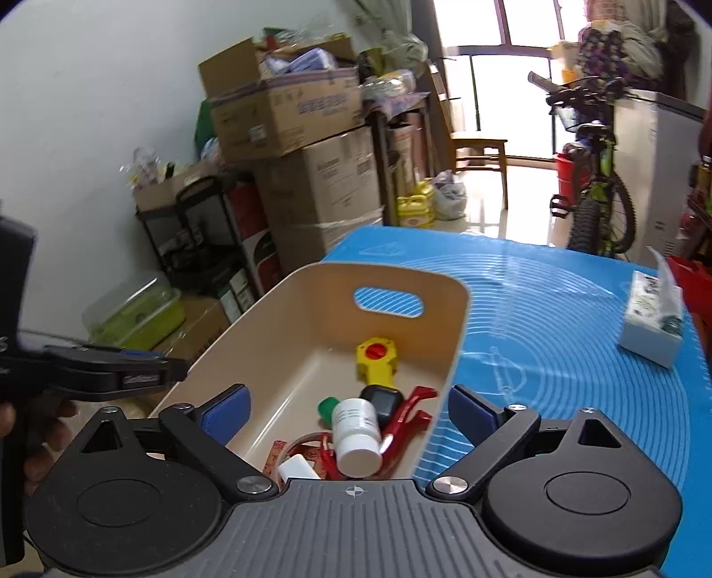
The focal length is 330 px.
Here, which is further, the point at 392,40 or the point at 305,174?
the point at 392,40

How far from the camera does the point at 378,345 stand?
38.3 centimetres

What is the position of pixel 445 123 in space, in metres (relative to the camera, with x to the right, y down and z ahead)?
(0.535, -1.122, 1.681)

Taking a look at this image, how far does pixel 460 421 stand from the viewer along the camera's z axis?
121 mm

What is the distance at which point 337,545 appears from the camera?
0.142 feet

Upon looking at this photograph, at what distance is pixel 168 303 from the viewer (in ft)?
2.912

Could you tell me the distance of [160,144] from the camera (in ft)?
3.508

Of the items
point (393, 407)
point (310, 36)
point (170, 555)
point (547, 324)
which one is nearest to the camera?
point (170, 555)

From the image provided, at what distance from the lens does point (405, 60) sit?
1.381 meters

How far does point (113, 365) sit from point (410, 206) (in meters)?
1.511

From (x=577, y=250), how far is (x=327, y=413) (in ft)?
1.896

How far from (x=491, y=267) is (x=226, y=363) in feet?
1.418

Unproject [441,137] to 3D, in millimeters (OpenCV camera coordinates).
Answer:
(524, -1067, 1759)

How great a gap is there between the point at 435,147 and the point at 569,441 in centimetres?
209.8

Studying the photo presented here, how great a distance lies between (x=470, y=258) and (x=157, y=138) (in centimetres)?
128.3

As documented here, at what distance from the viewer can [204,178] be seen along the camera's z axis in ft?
2.994

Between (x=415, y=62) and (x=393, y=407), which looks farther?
(x=415, y=62)

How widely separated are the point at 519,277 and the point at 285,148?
69.8 cm

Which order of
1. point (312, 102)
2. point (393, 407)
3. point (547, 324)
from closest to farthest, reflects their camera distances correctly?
1. point (393, 407)
2. point (547, 324)
3. point (312, 102)

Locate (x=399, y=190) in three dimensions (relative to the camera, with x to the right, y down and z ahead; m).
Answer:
(0.219, -0.610, 1.552)

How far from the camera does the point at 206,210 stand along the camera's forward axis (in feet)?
3.603

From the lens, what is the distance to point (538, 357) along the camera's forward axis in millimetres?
356

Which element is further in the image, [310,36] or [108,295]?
[310,36]
